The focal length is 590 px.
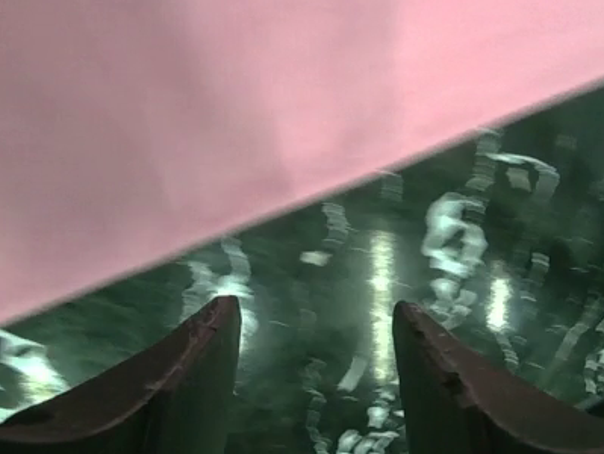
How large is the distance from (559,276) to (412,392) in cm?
19.0

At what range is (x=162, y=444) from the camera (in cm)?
8.2

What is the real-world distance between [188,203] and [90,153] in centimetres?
3.2

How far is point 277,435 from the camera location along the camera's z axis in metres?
0.254

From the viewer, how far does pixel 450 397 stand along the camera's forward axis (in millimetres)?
86

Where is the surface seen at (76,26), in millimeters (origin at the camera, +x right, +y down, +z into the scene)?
(-52, -46, 137)

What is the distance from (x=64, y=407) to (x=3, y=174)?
90mm

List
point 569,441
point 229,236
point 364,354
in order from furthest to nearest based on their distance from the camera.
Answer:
point 364,354 > point 229,236 > point 569,441

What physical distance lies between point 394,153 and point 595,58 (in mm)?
85

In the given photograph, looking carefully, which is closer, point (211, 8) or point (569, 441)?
point (569, 441)

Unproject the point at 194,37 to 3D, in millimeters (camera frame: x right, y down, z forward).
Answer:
(-27, -47, 148)

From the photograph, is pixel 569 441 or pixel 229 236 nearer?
pixel 569 441

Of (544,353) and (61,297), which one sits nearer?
(61,297)

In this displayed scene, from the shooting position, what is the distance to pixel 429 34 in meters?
0.174

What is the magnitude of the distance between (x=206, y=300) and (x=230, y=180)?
1.77 inches

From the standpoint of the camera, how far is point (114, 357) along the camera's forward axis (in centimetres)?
19.4

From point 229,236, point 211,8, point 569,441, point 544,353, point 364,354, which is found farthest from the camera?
point 544,353

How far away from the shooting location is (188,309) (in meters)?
0.197

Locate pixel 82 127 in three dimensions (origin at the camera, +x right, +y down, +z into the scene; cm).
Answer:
(-5.5, -2.5, 15.0)

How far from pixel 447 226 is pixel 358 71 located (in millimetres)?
82

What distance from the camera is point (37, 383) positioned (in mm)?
187

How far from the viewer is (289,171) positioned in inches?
7.17

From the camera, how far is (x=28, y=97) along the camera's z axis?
14.1cm
